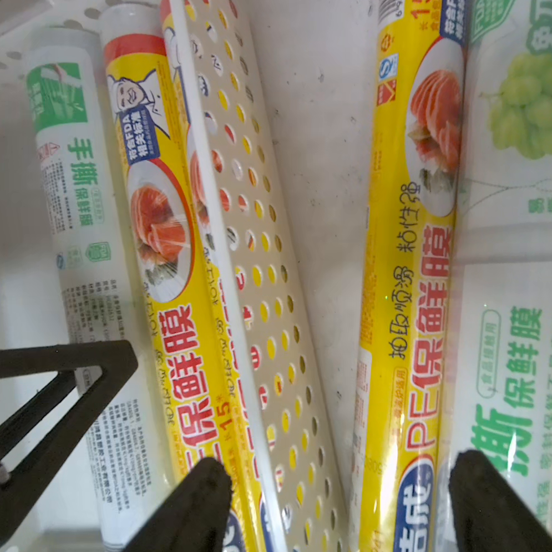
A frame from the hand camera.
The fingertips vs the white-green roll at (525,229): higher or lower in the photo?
Lower

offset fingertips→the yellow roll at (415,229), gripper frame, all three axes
Right 0.035 meters; up 0.032 meters; forward 0.085 meters

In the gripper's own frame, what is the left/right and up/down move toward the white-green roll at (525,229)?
Right 0.071 meters; up 0.039 meters

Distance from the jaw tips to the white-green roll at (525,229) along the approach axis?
Roughly 0.067 meters

